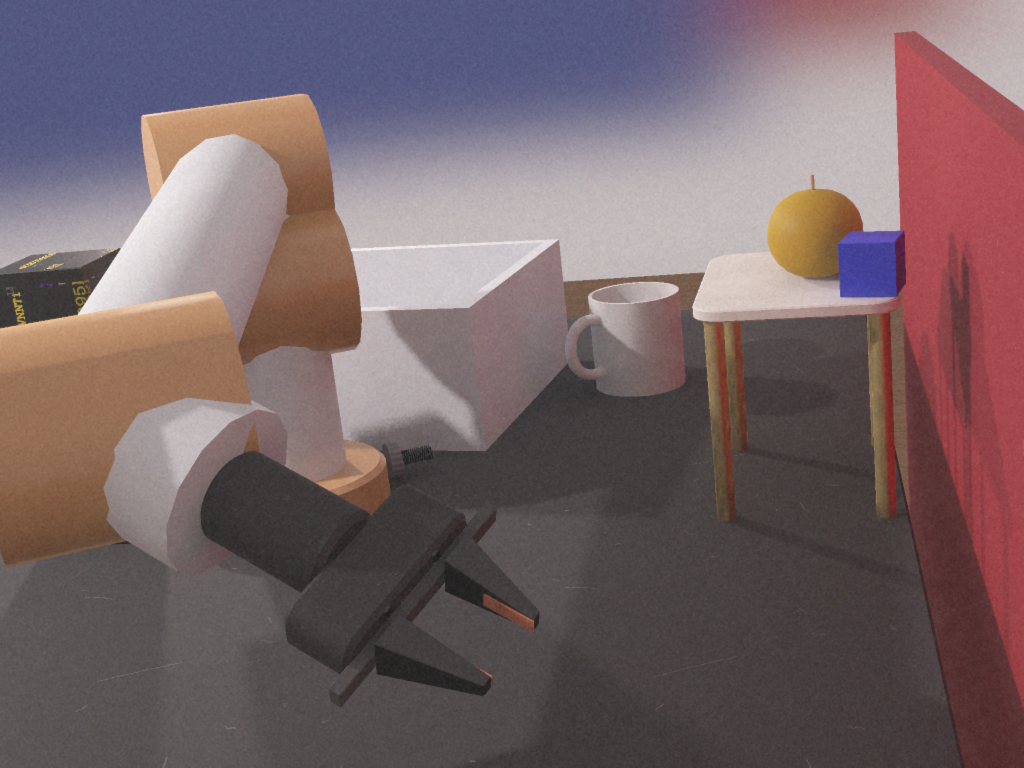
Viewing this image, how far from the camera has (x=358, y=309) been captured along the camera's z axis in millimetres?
991

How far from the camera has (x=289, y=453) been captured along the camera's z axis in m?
1.01

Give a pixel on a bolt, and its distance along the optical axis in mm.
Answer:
(403,457), 1110 mm

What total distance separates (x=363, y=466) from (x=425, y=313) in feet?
0.50

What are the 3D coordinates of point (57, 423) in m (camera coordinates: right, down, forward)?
(-0.193, 0.017, 0.601)

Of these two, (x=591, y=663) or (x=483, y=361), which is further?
(x=483, y=361)

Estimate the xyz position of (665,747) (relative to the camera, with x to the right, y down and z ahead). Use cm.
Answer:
(7.5, 17.8, 69.5)

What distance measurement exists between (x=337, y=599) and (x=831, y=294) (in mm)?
458

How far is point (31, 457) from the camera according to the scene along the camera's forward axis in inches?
23.55

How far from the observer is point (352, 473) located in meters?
1.03

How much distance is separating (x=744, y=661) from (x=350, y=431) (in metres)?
0.50

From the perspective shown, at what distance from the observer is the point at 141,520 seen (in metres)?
0.61

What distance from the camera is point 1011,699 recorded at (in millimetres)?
791

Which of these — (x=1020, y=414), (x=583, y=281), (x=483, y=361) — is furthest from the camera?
(x=583, y=281)

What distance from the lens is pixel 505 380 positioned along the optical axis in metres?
1.20

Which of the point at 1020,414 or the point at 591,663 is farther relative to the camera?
the point at 591,663

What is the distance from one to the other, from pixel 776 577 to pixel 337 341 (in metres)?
0.35

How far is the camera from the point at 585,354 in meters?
1.40
